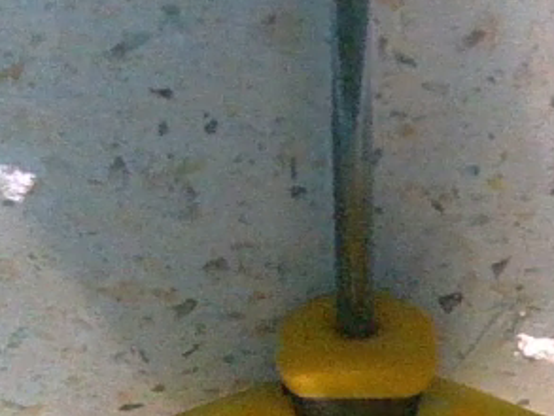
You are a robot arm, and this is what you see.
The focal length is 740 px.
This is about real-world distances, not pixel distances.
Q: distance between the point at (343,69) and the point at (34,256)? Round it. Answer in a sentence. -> Between the point at (343,69) and the point at (34,256), the distance is 4 cm.
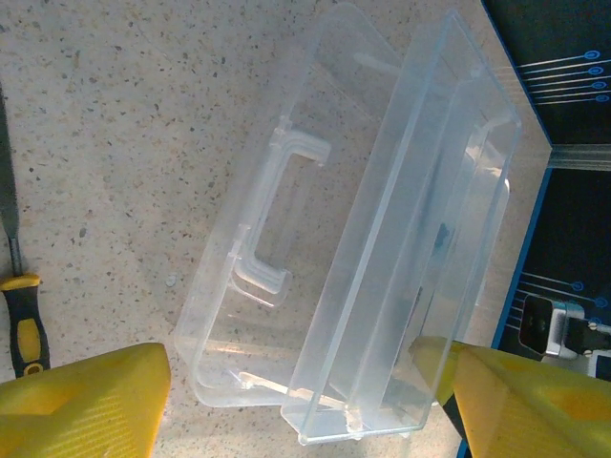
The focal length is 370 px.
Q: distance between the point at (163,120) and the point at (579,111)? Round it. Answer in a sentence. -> Between the point at (163,120) and the point at (579,111), the distance is 70 cm.
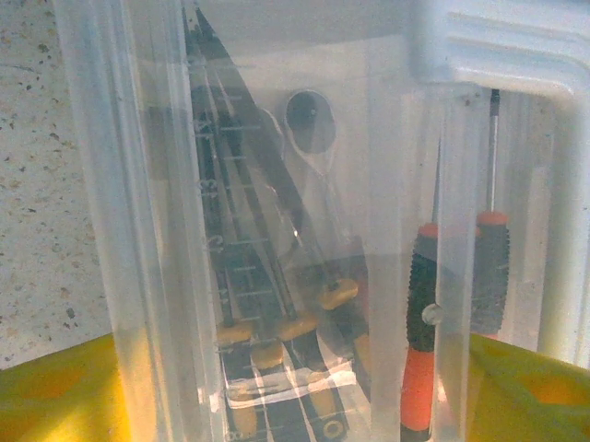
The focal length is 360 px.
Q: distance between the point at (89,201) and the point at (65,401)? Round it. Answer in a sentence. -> Between the point at (89,201) and the point at (65,401), the distance is 13 cm.
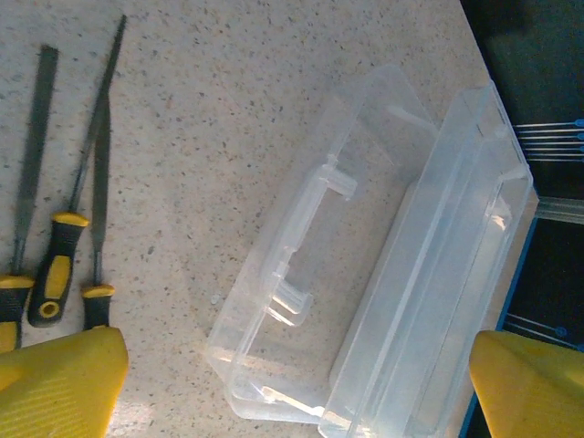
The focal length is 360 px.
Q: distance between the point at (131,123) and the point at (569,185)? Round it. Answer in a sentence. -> Between the point at (131,123) and the point at (569,185), the distance is 82 cm.
